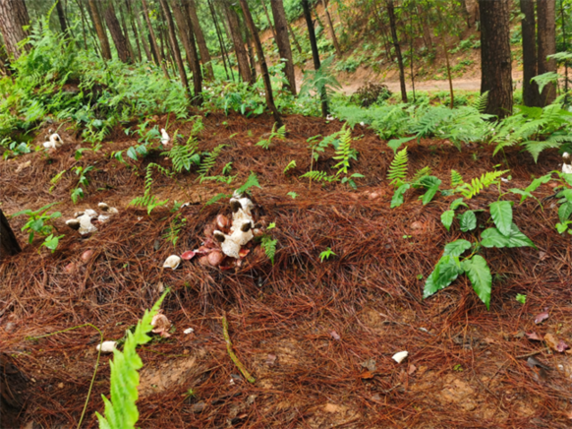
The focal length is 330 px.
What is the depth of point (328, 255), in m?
2.326
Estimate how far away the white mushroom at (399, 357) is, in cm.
177.4
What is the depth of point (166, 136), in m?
4.184
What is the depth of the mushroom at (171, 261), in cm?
237.3
